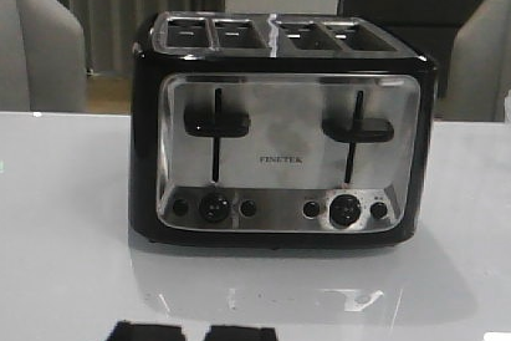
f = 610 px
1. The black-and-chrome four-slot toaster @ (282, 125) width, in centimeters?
24.8 cm
